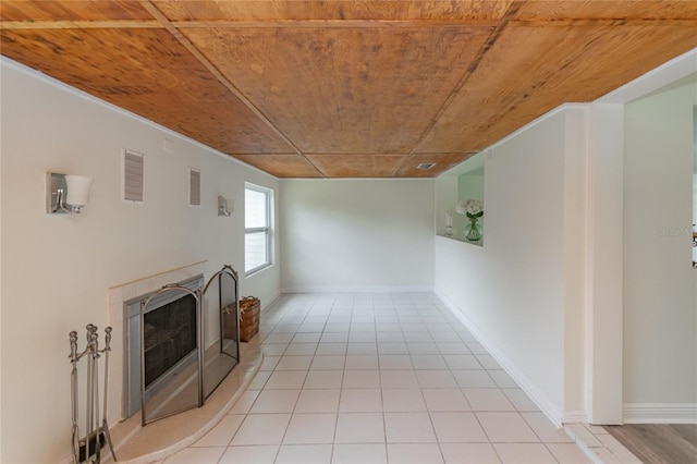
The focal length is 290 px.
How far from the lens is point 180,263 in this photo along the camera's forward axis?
257 cm

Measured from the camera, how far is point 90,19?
42.5 inches

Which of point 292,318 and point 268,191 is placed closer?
point 292,318

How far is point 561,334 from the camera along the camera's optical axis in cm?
201

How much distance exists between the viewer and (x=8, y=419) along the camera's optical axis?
134cm

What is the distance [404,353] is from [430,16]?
294 cm

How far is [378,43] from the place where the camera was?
4.04ft

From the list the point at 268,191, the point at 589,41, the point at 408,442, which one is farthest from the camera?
the point at 268,191

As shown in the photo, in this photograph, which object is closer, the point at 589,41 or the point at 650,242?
the point at 589,41

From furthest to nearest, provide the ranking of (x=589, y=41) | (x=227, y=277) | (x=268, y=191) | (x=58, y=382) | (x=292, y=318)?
1. (x=268, y=191)
2. (x=292, y=318)
3. (x=227, y=277)
4. (x=58, y=382)
5. (x=589, y=41)

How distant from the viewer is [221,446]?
187 centimetres

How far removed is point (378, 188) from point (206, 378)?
4.19 metres

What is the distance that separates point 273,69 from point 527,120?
192cm

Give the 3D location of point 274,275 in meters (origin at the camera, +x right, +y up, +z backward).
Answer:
(-1.34, -0.79, -5.36)

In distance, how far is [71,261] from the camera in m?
1.62

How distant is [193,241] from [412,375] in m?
2.39

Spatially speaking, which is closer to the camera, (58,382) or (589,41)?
(589,41)

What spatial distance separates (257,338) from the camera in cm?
354

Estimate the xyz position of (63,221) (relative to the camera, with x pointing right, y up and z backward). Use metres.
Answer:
(-1.52, 0.06, -1.57)

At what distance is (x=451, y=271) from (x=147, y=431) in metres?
4.10

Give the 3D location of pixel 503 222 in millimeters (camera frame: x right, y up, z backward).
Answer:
(1490, 89, -2820)

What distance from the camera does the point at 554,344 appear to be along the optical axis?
2076mm

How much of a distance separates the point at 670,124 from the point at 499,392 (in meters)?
2.27
